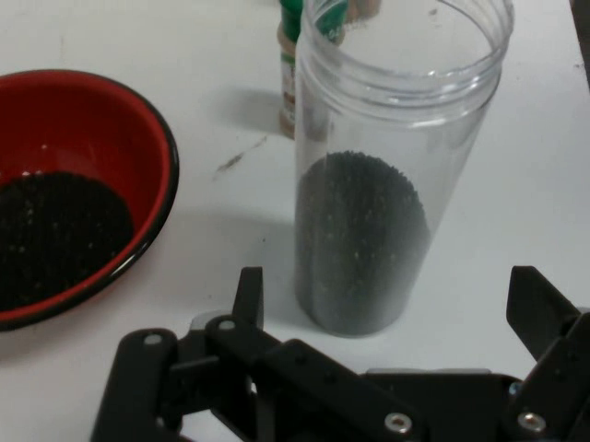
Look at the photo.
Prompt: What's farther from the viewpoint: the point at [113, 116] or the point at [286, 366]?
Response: the point at [113, 116]

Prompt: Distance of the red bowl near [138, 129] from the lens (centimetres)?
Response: 30.6 cm

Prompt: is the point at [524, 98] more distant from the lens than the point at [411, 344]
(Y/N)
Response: Y

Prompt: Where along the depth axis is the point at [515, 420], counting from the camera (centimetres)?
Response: 9.5 cm

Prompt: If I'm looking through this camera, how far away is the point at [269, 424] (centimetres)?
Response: 12.1 cm

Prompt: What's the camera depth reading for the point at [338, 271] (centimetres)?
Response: 24.4 cm

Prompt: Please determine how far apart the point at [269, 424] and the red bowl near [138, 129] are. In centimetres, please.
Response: 22.2 cm

